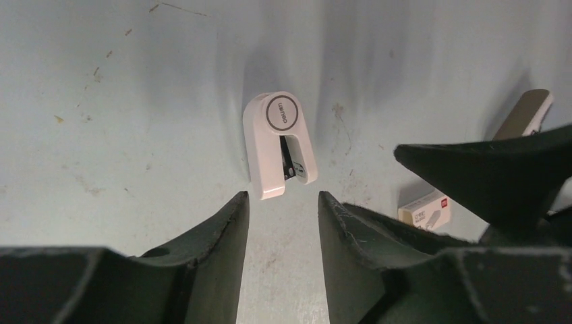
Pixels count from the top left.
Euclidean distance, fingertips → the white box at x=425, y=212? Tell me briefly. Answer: The distance separating the white box at x=425, y=212 from the fingertips is 180 mm.
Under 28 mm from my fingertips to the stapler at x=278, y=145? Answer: No
